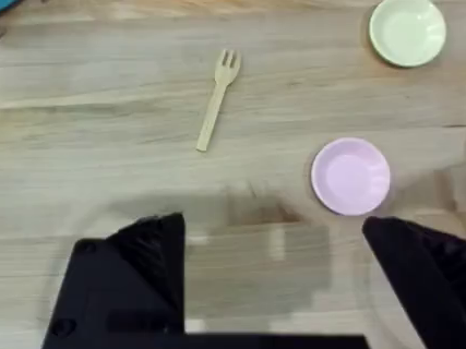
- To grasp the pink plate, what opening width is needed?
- Somewhere near 3.2 inches.
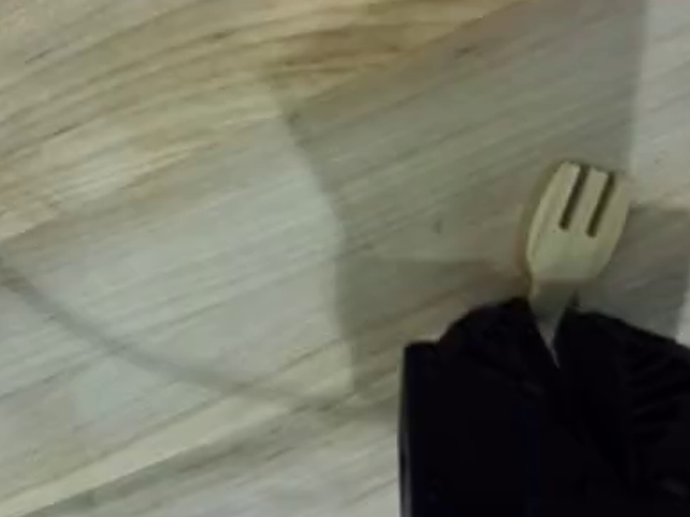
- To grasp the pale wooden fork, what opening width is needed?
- Somewhere near 1.1 inches.
